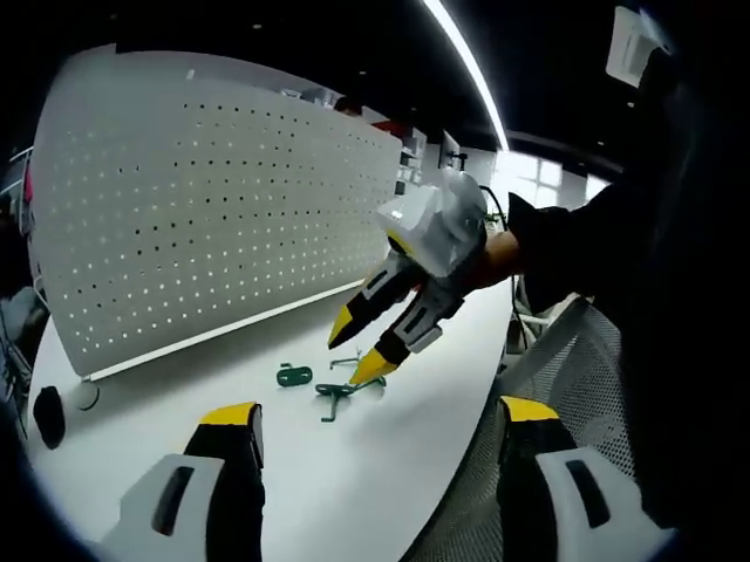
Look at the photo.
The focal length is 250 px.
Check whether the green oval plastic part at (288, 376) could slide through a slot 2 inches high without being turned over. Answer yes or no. yes
